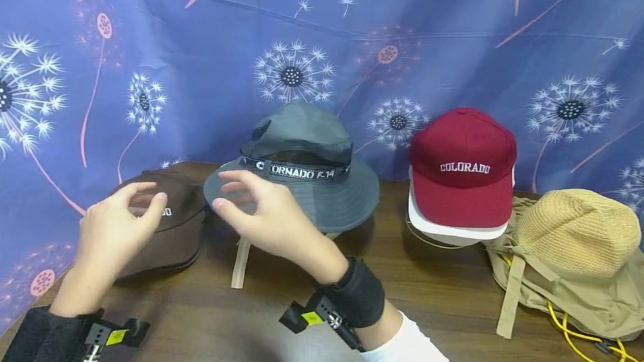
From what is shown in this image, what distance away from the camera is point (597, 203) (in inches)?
21.03

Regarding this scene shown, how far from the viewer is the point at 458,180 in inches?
21.12

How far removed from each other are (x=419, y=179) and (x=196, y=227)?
0.436 m

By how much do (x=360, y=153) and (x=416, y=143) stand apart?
23.5 cm

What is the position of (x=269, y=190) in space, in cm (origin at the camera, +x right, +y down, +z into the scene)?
(-5.5, 1.0, 33.0)

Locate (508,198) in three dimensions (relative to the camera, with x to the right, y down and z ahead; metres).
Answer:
(0.323, 0.034, 0.542)

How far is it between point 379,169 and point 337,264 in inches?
22.32

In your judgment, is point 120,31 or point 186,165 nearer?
point 120,31

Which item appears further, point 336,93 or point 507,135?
point 336,93

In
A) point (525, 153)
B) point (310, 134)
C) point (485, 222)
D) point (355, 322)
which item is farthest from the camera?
point (525, 153)

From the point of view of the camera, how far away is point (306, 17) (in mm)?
593

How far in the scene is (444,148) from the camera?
534 millimetres

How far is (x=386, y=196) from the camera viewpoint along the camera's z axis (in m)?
0.808

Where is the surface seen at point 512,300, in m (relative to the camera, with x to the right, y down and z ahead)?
(0.323, 0.223, 0.543)

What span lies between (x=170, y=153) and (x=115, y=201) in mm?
476

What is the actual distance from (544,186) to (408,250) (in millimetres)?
496

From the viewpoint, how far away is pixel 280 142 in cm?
47.9

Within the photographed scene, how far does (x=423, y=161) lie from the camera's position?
56.8cm

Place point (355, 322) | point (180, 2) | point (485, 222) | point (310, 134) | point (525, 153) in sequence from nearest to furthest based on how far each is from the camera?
1. point (355, 322)
2. point (310, 134)
3. point (485, 222)
4. point (180, 2)
5. point (525, 153)

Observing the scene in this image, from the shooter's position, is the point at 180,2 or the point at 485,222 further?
the point at 180,2

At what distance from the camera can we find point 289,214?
0.319 meters

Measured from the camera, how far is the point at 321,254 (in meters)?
0.309

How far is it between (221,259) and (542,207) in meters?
0.611
